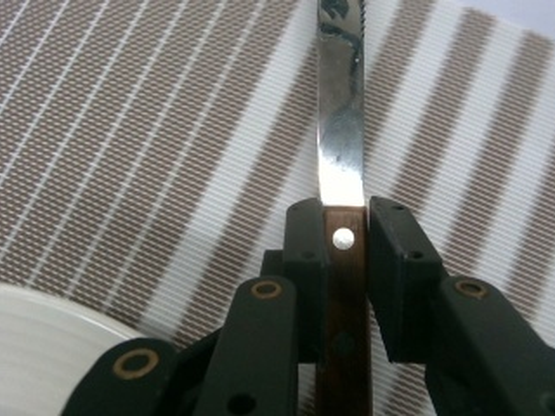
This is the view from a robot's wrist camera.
Q: Locate a steak knife with one point. Answer 'absent' if you can't see it.
A: x=344, y=155
Q: Camera distance of point x=451, y=299? [centimetres] Round it. Spell it out.
A: Seven centimetres
Q: Can you tell how far the placemat near x=117, y=129 is from the camera? [centimetres] Round it. Spell it out. Answer 'absent' if you can't see it.
A: Thirteen centimetres
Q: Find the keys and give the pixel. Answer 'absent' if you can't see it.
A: absent
